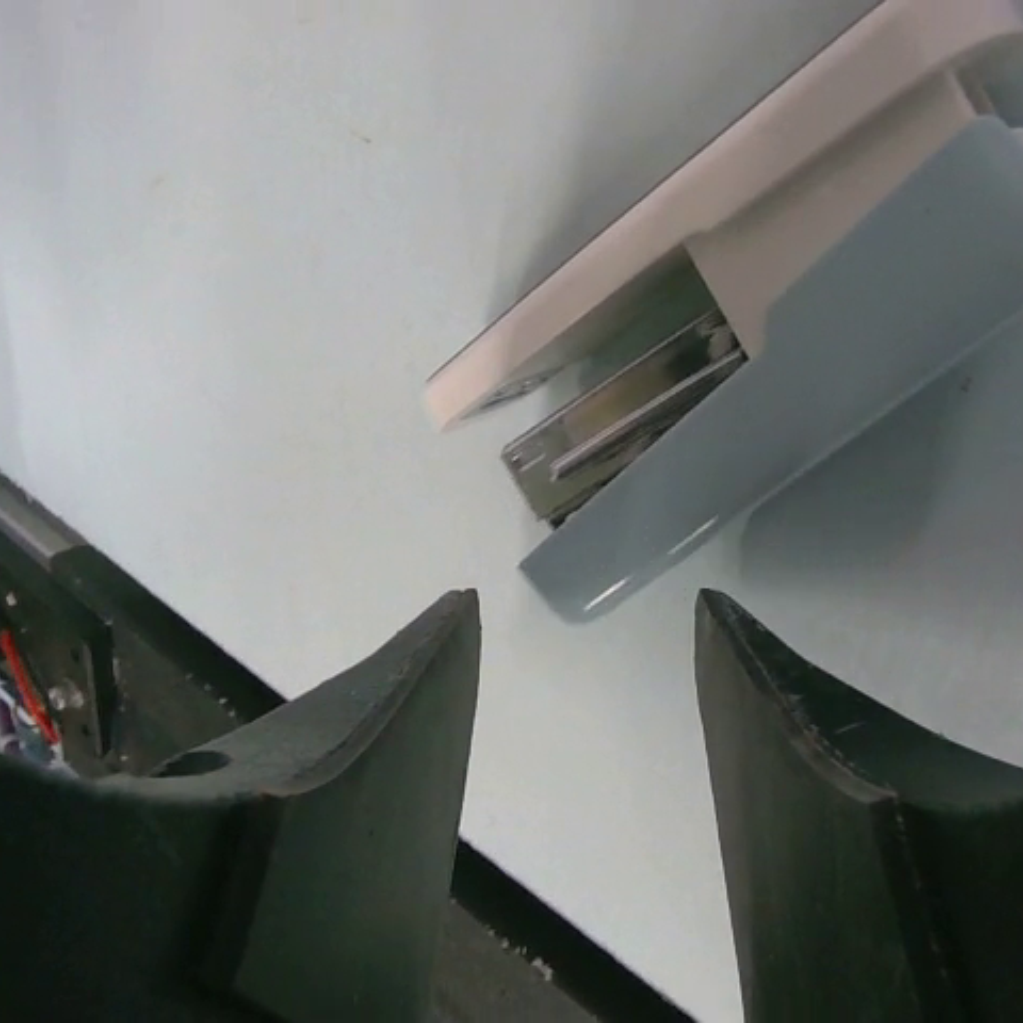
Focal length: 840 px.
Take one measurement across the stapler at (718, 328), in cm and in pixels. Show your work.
Physical size: about 9.6 cm
Endpoints: (514, 479), (1001, 120)
Size in the image = sqrt((1001 - 514)^2 + (479 - 120)^2) = 605 px
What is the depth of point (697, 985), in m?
0.197
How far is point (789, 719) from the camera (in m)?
0.088
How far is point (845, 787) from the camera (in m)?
0.066
